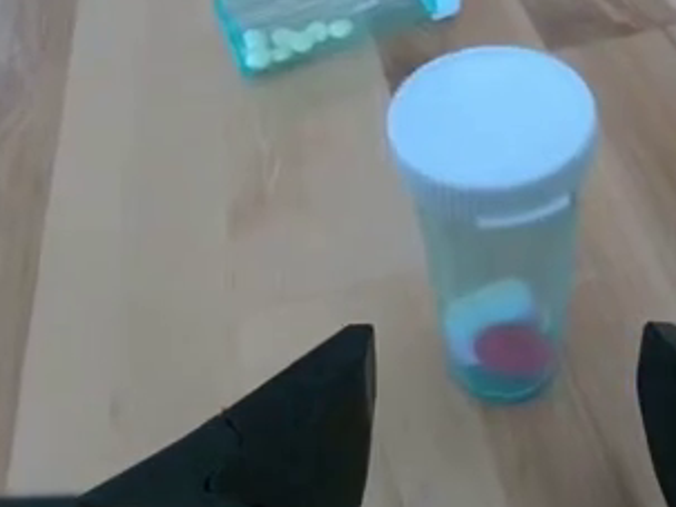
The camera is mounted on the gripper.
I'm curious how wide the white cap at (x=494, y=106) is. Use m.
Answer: About 0.026 m.
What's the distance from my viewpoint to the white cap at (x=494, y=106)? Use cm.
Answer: About 9.6 cm.
